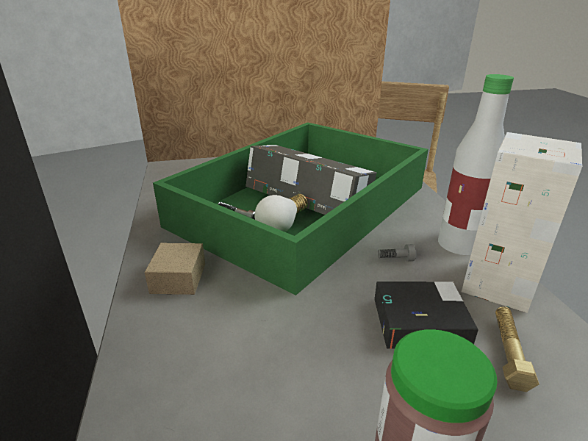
What's the distance from my viewpoint to the spot at pixel (218, 211)? Use mm. Roughly is fine.
523 mm

Tell me which of the bolt at (517, 365) and the spot at pixel (446, 348) is more distant from the lens.
the bolt at (517, 365)

Depth estimate for the jar at (436, 390), please. Use mm. Roughly is fine.
215 mm

Estimate the real-world distance between the bolt at (517, 365) and the box at (176, 269). Use mm. Roughly is fine.
365 mm

